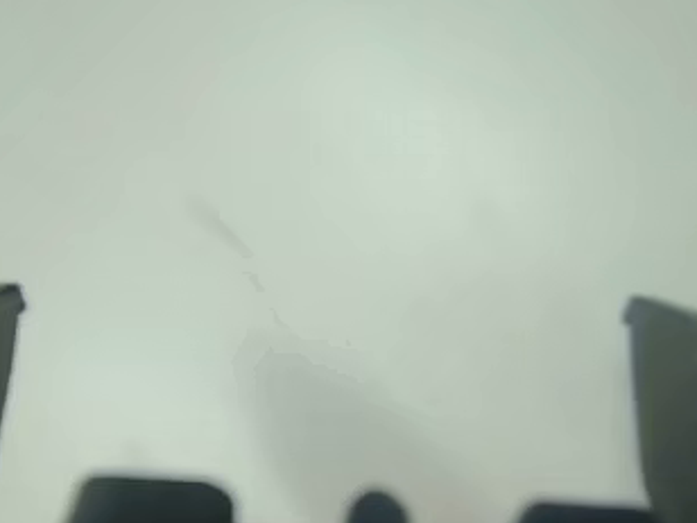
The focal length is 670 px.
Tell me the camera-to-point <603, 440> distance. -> around 6.0 inches
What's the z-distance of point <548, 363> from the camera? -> around 6.3 inches
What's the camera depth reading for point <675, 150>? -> around 6.3 inches
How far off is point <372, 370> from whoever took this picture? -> around 6.7 inches
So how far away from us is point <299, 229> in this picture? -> around 7.1 inches
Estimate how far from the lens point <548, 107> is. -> around 6.7 inches
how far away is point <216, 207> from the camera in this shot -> around 7.4 inches
